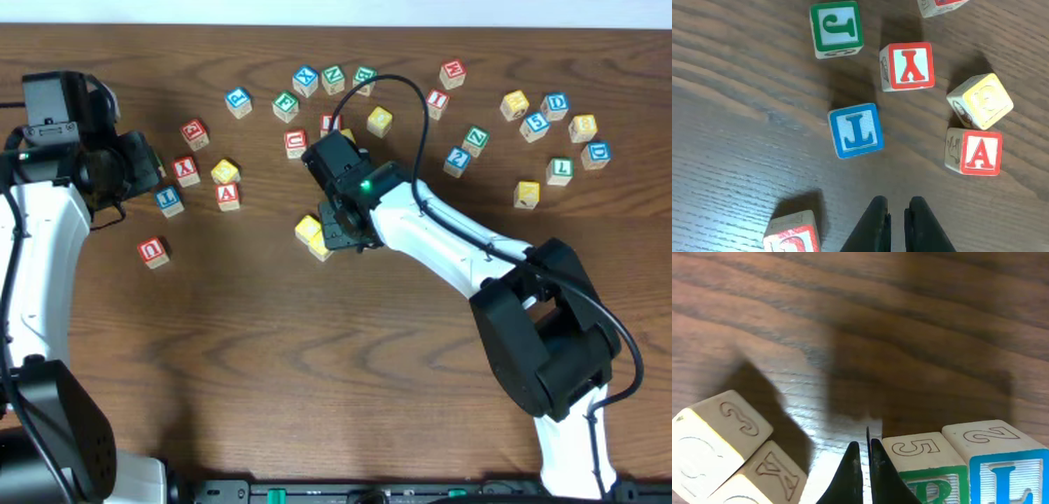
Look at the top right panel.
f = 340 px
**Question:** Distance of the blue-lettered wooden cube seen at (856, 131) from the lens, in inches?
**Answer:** 8.3 inches

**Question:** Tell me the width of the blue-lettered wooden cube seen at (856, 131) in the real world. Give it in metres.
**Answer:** 0.030 metres

